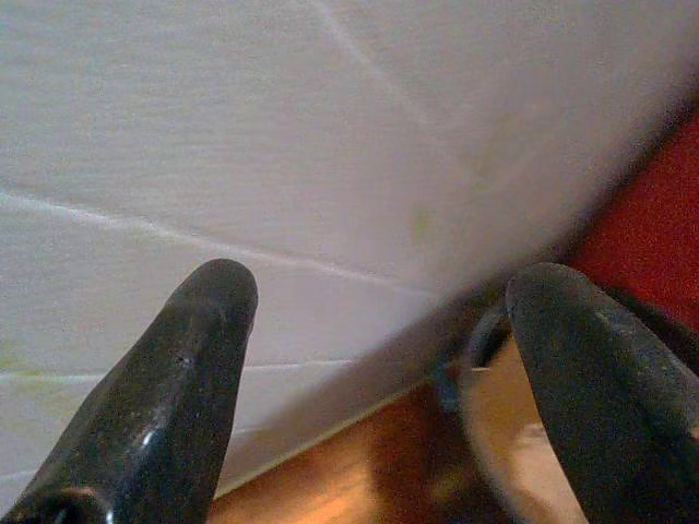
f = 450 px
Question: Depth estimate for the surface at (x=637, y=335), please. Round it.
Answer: 7 cm

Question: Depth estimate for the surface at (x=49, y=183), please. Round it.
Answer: 13 cm

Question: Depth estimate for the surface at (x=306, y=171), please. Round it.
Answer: 18 cm

